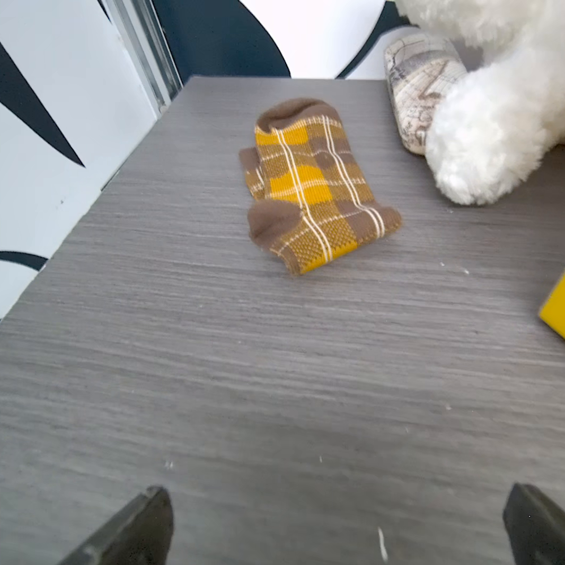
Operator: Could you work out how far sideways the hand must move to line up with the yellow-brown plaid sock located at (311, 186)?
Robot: Left: 14 mm.
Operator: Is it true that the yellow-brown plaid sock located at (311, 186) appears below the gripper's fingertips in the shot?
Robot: No.
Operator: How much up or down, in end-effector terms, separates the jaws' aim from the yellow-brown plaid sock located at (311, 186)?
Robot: Up: 47 mm.
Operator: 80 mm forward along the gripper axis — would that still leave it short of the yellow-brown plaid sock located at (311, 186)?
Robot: Yes.
